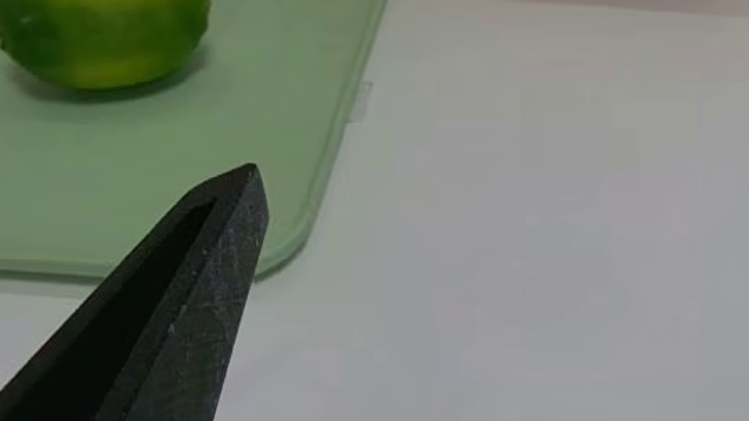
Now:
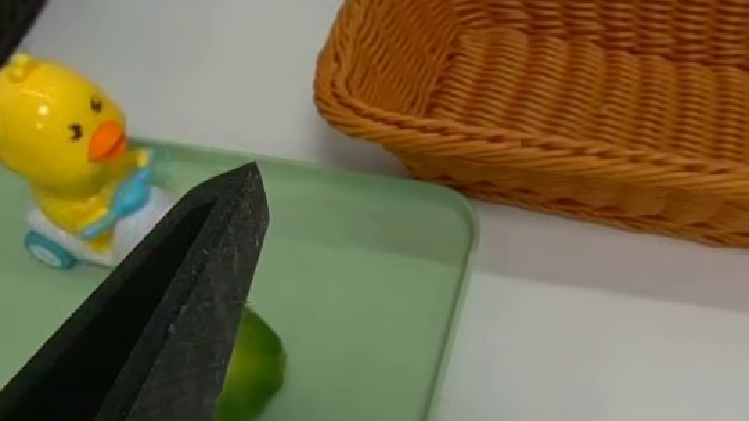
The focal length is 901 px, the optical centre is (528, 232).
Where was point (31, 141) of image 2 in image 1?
out of view
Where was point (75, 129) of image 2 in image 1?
out of view
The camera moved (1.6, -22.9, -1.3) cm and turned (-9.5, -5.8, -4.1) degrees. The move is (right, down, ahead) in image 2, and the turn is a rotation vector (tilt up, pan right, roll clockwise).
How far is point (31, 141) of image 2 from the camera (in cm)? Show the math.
Match in image 1: out of view, so can't triangulate
Estimated depth ≈ 37.6 cm
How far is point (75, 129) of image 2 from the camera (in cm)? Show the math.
Match in image 1: out of view, so can't triangulate
Estimated depth ≈ 38.1 cm
